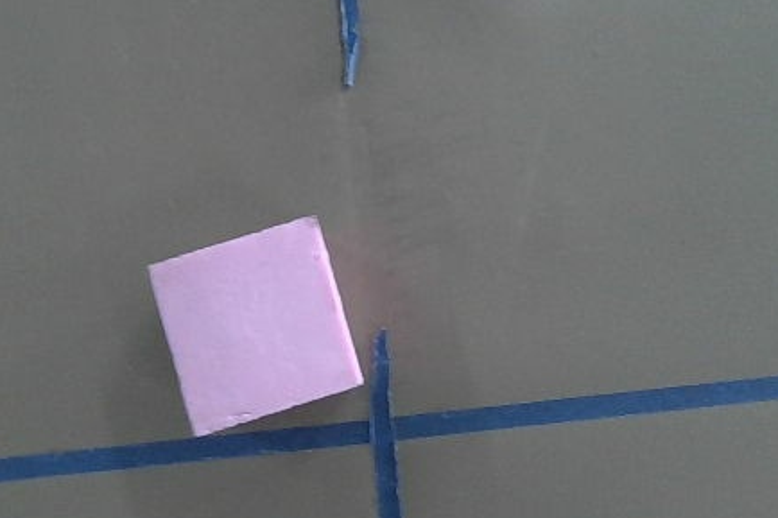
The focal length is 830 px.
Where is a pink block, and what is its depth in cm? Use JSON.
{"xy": [255, 327], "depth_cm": 28.0}
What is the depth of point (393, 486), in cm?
33.4
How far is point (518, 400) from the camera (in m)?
0.337
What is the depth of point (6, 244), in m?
0.337
